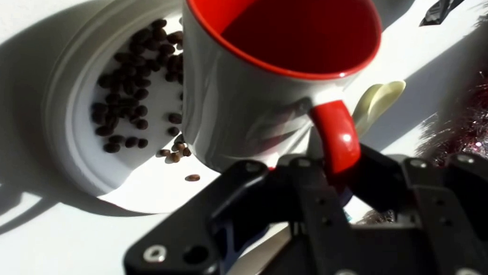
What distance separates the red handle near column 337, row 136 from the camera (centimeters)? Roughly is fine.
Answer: 13 cm
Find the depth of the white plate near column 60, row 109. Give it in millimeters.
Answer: 226 mm
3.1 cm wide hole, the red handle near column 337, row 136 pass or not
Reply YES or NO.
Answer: YES
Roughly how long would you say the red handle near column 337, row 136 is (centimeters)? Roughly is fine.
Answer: 3 cm
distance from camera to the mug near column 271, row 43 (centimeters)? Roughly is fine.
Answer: 19 cm
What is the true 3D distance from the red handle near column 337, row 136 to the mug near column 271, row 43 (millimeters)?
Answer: 77 mm
